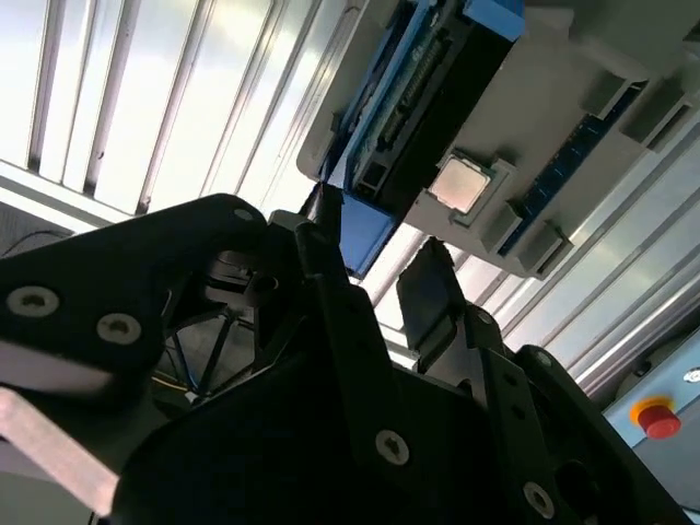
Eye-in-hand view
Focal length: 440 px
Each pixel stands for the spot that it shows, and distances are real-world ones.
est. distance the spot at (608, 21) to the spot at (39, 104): 33 cm
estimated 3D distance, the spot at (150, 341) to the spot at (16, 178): 34 cm
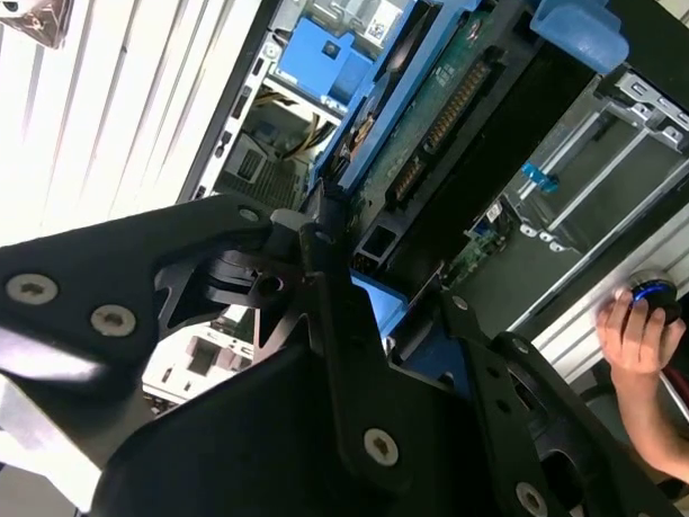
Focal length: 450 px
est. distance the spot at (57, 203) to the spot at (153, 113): 19 cm
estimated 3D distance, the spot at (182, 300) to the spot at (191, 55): 45 cm
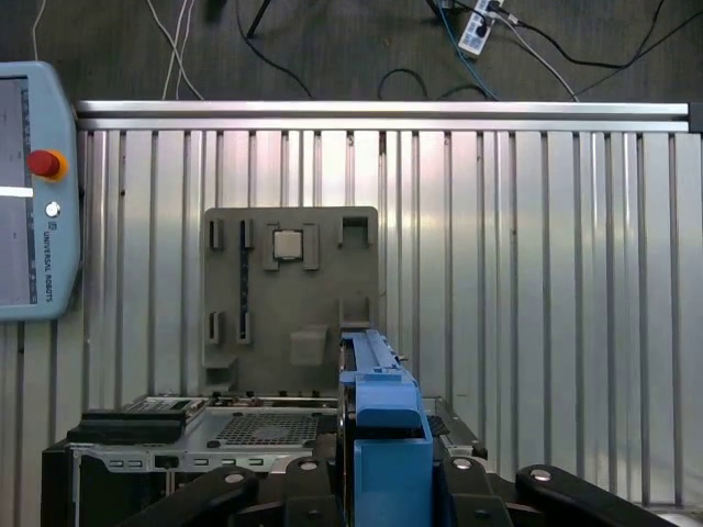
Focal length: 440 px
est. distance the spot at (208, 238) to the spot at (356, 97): 105 cm
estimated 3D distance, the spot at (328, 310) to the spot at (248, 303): 10 cm
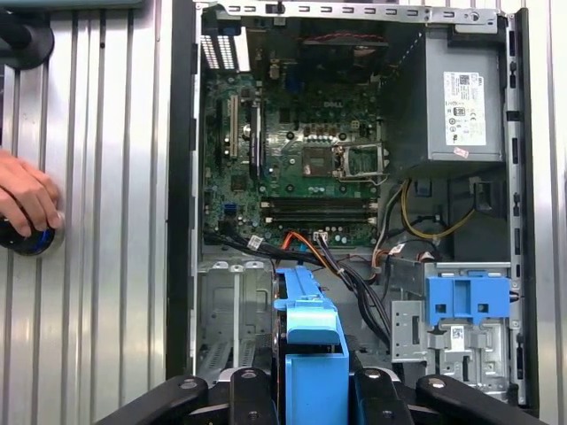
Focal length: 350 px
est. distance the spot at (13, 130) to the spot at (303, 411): 58 cm
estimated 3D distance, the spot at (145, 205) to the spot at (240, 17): 28 cm
